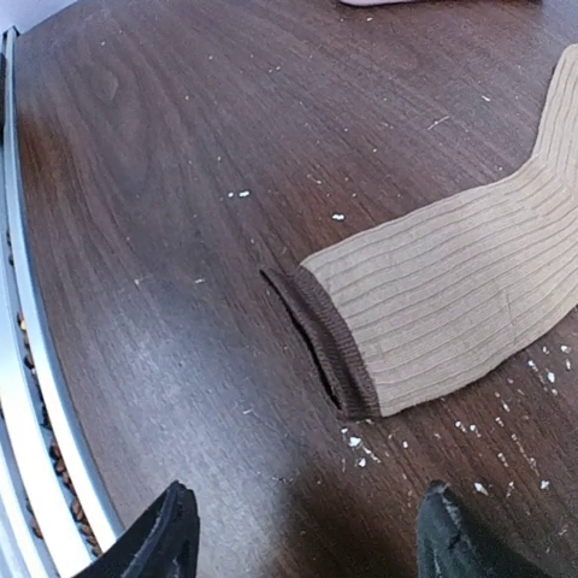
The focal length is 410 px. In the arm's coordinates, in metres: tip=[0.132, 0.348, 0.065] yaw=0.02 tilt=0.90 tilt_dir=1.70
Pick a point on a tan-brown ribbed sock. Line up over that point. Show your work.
Tan-brown ribbed sock: at (416, 306)
Going straight down, the gripper lands at: (326, 497)
Gap right in the picture ≈ 0.041 m
Gap up in the picture ≈ 0.075 m
Picture right, in the arm's axes = (cos(yaw), sin(yaw)) = (cos(0.02), sin(0.02)) = (1.000, 0.020)
Picture up, in the arm's axes = (-sin(yaw), cos(yaw)) = (-0.020, 1.000)
Move = gap right × picture right + gap up × picture up = 0.041 × (1.000, 0.020) + 0.075 × (-0.020, 1.000) = (0.040, 0.076) m
Goal = tip + move = (0.132, 0.348) + (0.040, 0.076) = (0.172, 0.424) m
Distance to move = √(0.040² + 0.076²) = 0.086 m
Lined up before the move (within 0.02 m)? 0.086 ≥ 0.02, so no
